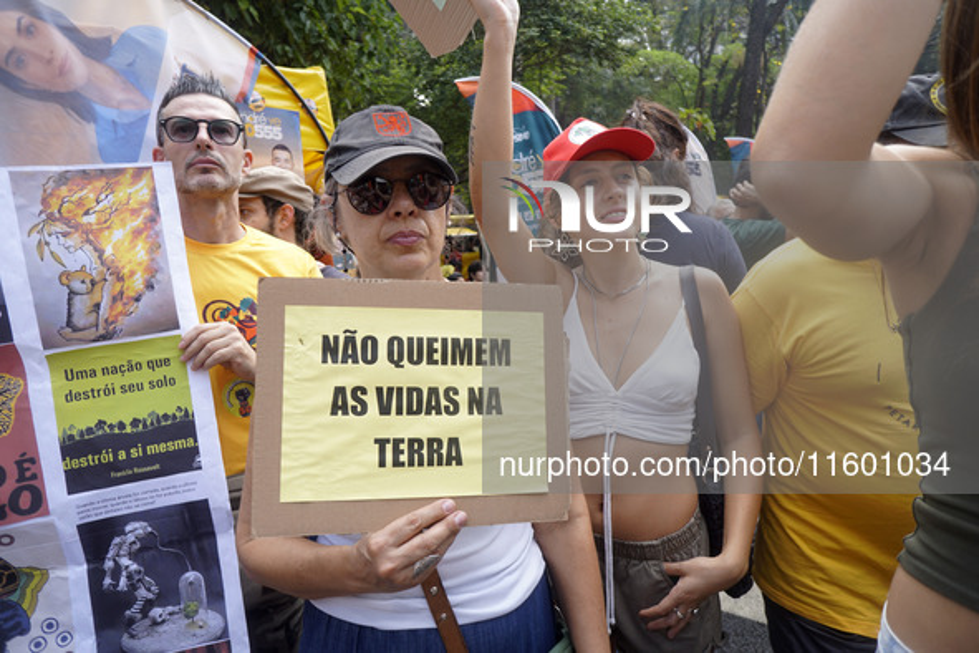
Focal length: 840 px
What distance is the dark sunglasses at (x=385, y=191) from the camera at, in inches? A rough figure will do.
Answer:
roughly 50 in
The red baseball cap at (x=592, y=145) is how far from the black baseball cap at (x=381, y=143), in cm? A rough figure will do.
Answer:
roughly 37 cm
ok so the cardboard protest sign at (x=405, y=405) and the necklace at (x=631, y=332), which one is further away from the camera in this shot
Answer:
the necklace
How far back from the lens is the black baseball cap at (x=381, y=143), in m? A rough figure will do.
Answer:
roughly 1.26 m
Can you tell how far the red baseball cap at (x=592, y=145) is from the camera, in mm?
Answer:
roughly 1403 mm
